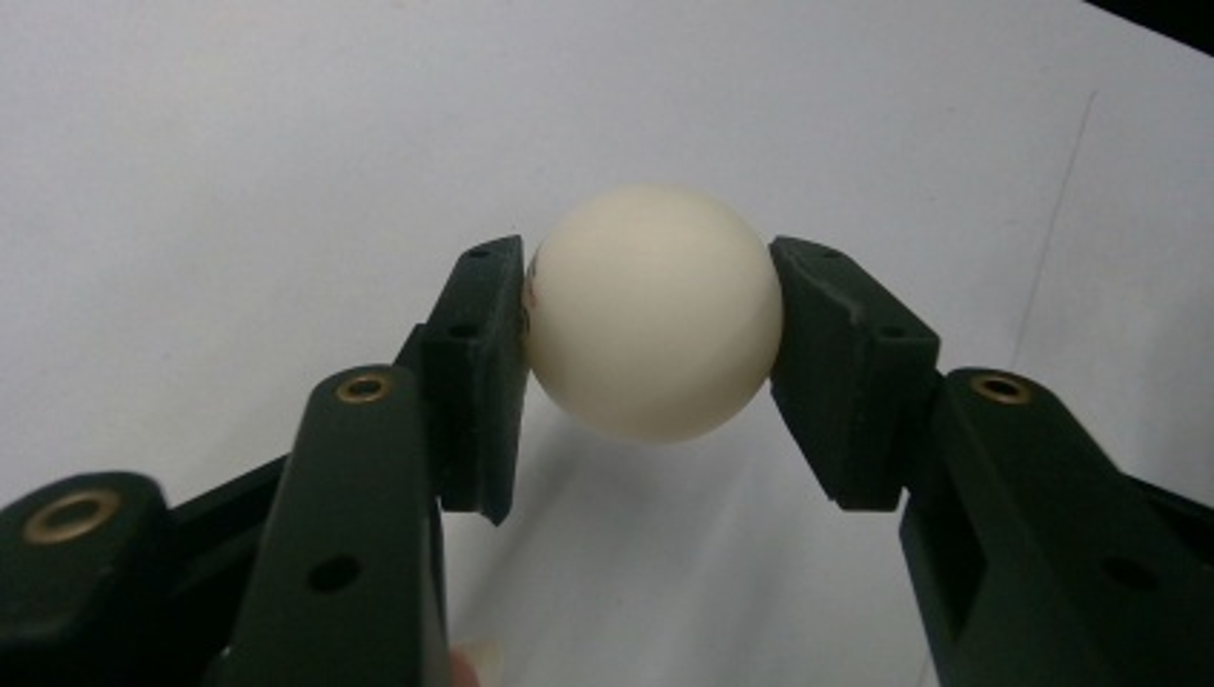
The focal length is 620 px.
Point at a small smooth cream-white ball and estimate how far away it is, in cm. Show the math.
Position in the image: (651, 296)
Opposite edges: (652, 187), (652, 442)
Size in the image = 442 - 187 = 255 px
Real size ~ 4.4 cm
Distance = focal length * real size / size in the image = 620 * 4.4 / 255 = 10.7 cm
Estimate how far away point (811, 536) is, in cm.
13.6
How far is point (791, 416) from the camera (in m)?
0.104
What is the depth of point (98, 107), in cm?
16.3
